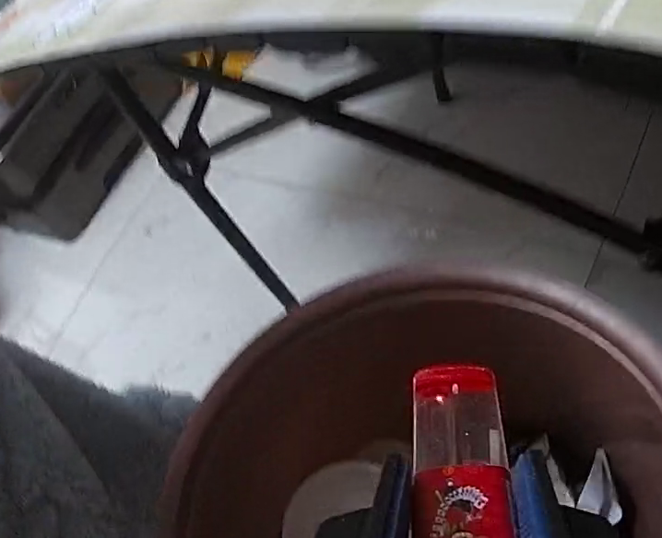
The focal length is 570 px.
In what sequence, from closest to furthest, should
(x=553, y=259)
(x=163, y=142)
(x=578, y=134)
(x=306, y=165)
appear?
(x=163, y=142) → (x=553, y=259) → (x=578, y=134) → (x=306, y=165)

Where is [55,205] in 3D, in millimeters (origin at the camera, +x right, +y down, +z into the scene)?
(-552, -134, 1032)

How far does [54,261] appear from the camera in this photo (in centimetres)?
109.8

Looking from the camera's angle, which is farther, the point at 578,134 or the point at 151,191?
the point at 151,191

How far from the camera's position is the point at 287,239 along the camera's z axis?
0.819m

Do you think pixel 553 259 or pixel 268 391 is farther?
pixel 553 259

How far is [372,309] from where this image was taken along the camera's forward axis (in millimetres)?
282

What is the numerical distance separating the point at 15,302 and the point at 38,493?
98.2 centimetres

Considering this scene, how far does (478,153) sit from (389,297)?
54.0 centimetres

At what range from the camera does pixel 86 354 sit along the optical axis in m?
0.893

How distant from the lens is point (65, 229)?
1.075 meters

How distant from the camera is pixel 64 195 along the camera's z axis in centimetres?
104.0

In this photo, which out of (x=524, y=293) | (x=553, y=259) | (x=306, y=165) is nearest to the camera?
(x=524, y=293)

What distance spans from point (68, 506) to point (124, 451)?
6.0 centimetres

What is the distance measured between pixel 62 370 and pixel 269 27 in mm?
301

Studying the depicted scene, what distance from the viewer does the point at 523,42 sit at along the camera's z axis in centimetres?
10.8

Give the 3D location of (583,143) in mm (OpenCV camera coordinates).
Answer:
(329, -177, 698)

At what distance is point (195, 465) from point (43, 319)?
89.6cm

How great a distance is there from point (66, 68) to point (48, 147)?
86.6cm

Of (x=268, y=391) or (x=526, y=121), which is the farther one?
(x=526, y=121)

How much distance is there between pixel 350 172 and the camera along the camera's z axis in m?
0.844

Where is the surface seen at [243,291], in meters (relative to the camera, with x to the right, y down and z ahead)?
(-0.124, 0.030, 0.802)

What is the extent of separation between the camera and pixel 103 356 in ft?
2.850
